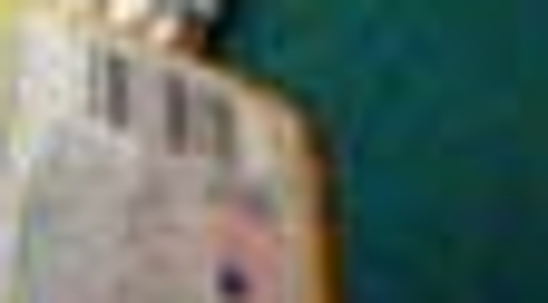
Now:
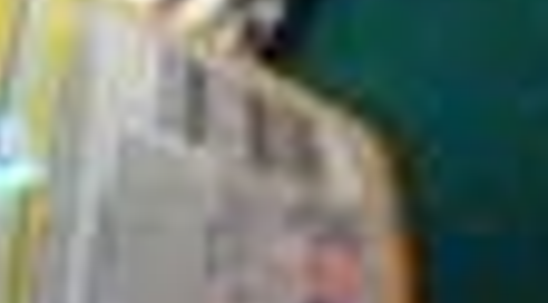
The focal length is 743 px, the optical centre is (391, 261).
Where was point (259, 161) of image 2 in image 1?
[176, 141]
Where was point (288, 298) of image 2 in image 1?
[202, 264]
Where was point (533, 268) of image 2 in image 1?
[437, 235]
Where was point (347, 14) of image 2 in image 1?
[276, 1]
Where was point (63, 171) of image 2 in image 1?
out of view
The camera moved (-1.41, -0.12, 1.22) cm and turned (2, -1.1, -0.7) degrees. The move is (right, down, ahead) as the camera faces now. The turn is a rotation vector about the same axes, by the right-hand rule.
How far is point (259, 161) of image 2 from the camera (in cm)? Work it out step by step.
In image 1: (176, 141)
Lens distortion: too large to triangulate
Depth: about 11.8 cm
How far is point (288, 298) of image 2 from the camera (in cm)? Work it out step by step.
In image 1: (202, 264)
Lens distortion: small
Without the rotation = (202, 264) rotated by (-2, 1.1, 0.7) degrees = (217, 288)
Parallax in x = 217 - 288 = -71 px
Pixels from centre = 217 - 391 = -174 px
Depth = (focal length * move right - pixels from centre * move ahead) / parallax = (743 * (-1.41) - (-174) * 1.22) / (-71) = (-1047.63 - (-212.28)) / (-71) = -835.35 / (-71) = 11.8 cm
